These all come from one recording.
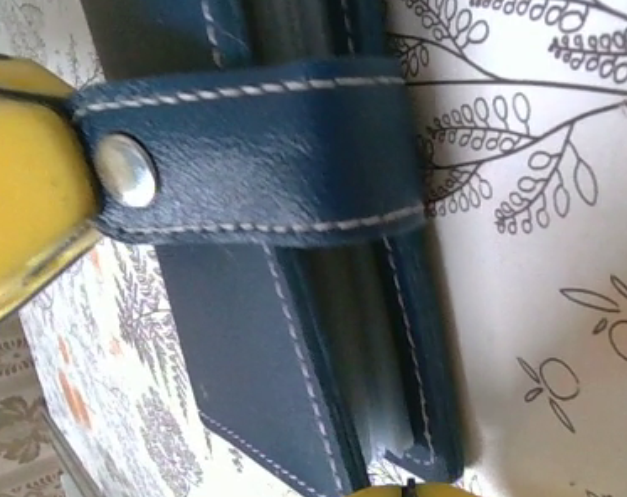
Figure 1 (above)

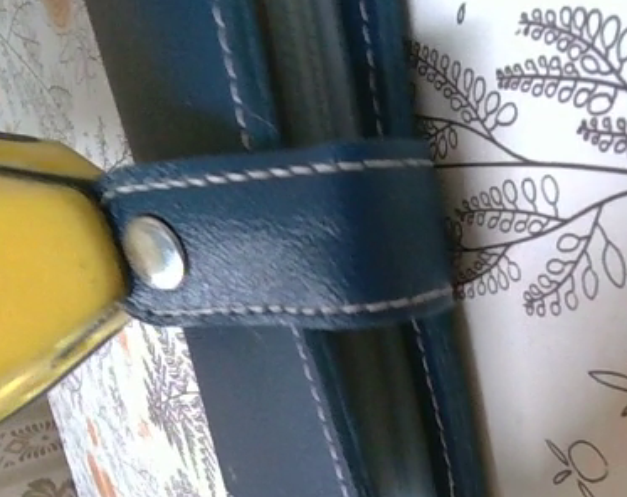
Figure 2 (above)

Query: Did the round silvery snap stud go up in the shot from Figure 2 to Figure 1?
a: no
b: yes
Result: b
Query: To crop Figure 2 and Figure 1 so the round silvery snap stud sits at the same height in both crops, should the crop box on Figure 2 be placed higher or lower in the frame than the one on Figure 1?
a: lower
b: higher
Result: a
